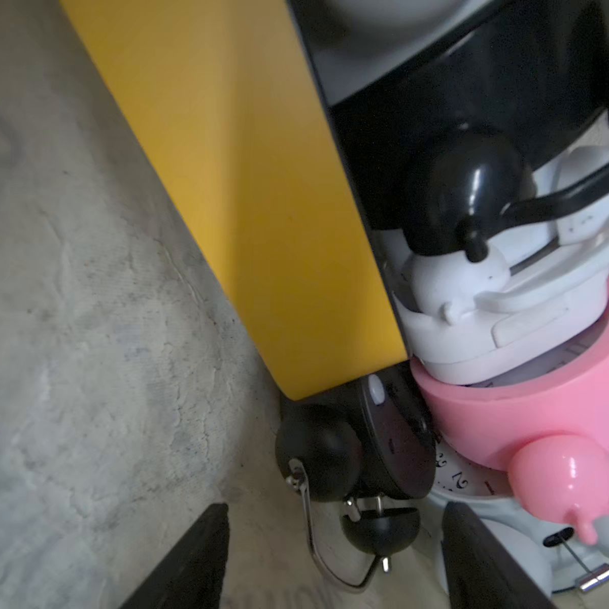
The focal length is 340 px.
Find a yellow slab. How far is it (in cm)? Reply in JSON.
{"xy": [204, 68], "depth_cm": 7.6}
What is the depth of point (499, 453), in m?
0.16
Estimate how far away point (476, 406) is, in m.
0.15
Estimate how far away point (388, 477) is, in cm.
14.1
